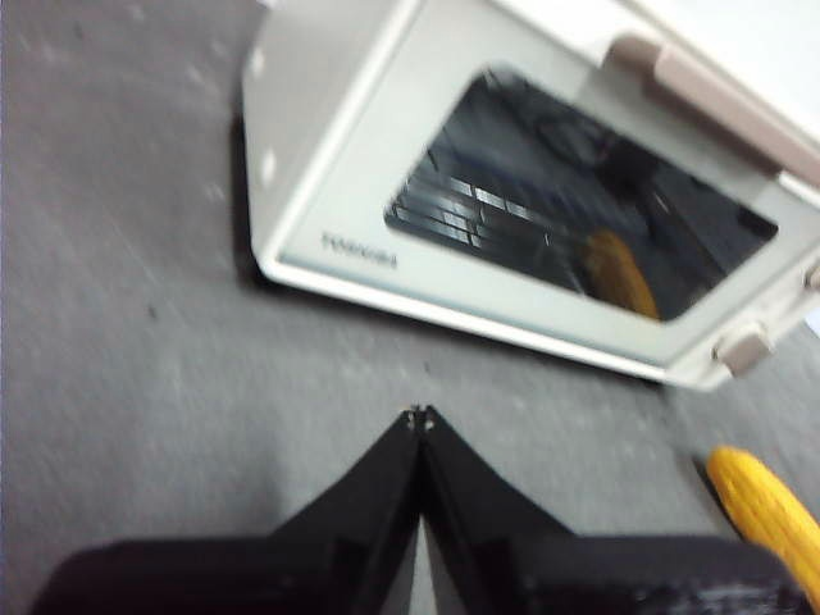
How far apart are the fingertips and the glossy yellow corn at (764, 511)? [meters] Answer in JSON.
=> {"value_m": 0.345}
